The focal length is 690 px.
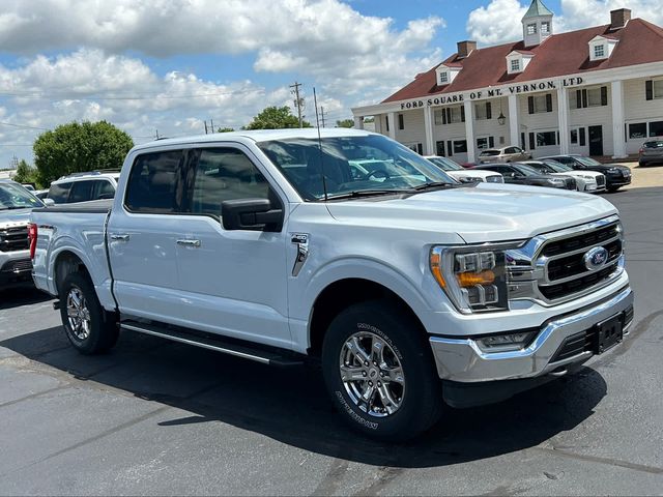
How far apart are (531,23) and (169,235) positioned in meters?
50.1

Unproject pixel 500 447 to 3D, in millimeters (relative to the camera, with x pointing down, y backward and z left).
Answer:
(1211, -4188, -1028)

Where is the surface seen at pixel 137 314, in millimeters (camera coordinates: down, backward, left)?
(583, -6109, 1720)

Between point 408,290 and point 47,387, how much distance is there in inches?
153

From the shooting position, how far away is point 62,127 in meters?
78.2

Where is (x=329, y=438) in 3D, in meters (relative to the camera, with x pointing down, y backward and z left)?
(1.25, -4.52, 0.01)

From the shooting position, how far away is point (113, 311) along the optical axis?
646cm

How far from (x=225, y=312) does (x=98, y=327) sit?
227 centimetres

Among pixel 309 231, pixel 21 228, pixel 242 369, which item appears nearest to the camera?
pixel 309 231

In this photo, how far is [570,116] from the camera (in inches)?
1845

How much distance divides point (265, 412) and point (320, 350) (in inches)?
29.8

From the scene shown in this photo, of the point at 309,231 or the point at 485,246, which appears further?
the point at 309,231

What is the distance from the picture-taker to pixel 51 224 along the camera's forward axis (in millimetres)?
7301

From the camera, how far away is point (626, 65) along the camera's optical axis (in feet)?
139

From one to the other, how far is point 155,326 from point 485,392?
3.17 metres

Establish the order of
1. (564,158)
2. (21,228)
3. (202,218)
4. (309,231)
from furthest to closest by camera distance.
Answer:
(564,158), (21,228), (202,218), (309,231)

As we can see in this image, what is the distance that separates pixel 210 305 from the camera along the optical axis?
5234 mm

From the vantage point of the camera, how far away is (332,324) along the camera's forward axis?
4.45m

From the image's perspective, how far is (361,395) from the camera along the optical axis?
4.44 m

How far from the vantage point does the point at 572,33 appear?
4888cm

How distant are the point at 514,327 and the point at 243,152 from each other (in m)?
2.41

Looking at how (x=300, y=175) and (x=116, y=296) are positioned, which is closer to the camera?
(x=300, y=175)

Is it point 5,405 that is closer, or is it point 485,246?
point 485,246
